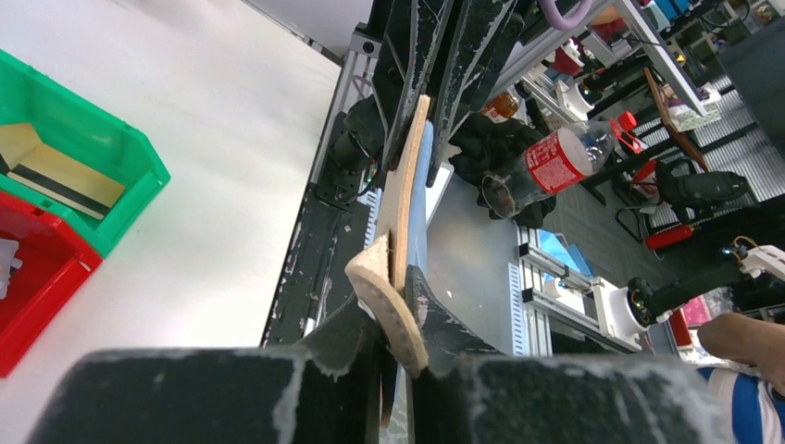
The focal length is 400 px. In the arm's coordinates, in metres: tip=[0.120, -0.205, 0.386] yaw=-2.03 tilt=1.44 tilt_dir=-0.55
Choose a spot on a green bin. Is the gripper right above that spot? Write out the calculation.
Green bin: pixel (77, 129)
Spot straight below the gripper: (190, 392)
Error right in the image ~ -0.177 m
Error up in the image ~ 0.241 m
Image right, in the arm's axes = (cos(yaw), sin(yaw)) = (cos(-2.03), sin(-2.03)) = (-0.443, -0.896)
Image up, in the arm's axes = (-sin(yaw), cos(yaw)) = (0.896, -0.443)
Move = error right * image right + error up * image up = -0.177 * (-0.443, -0.896) + 0.241 * (0.896, -0.443) = (0.294, 0.052) m
Goal = tip + move = (0.120, -0.205) + (0.294, 0.052) = (0.414, -0.153) m
Length of the move = sqrt(0.294**2 + 0.052**2) = 0.299 m
Lined up (within 0.02 m)? 0.299 >= 0.02, so no
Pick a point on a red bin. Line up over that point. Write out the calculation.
Red bin: pixel (58, 258)
Spot straight below the gripper: (190, 392)
Error right in the image ~ -0.148 m
Error up in the image ~ 0.108 m
Image right, in the arm's axes = (cos(yaw), sin(yaw)) = (cos(-2.03), sin(-2.03)) = (-0.443, -0.896)
Image up, in the arm's axes = (-sin(yaw), cos(yaw)) = (0.896, -0.443)
Move = error right * image right + error up * image up = -0.148 * (-0.443, -0.896) + 0.108 * (0.896, -0.443) = (0.162, 0.085) m
Goal = tip + move = (0.120, -0.205) + (0.162, 0.085) = (0.282, -0.120) m
Length of the move = sqrt(0.162**2 + 0.085**2) = 0.183 m
Lined up to begin with (within 0.02 m)? 0.183 >= 0.02, so no
